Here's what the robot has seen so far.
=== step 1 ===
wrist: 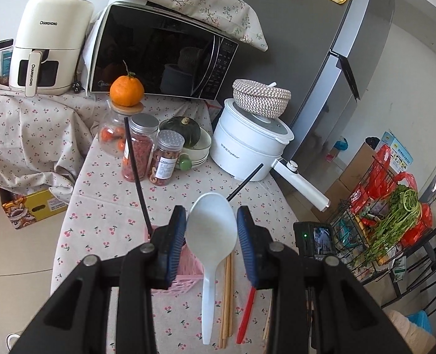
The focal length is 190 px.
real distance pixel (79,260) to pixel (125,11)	53.2 centimeters
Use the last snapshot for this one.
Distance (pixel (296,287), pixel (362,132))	298.8 centimeters
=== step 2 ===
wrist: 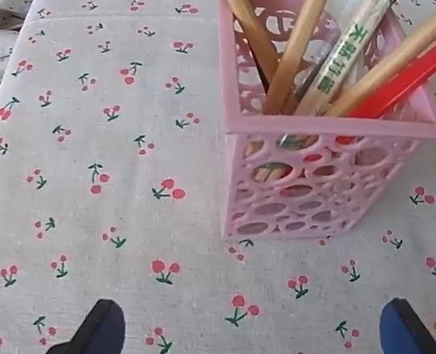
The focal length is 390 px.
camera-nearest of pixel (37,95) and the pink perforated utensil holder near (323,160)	the pink perforated utensil holder near (323,160)
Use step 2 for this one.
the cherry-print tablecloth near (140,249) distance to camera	19.3 centimeters
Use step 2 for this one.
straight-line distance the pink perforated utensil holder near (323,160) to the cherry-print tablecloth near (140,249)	10.6 centimeters
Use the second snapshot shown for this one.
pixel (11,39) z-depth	47.0 centimeters
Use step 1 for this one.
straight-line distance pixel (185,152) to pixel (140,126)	15.2 centimeters
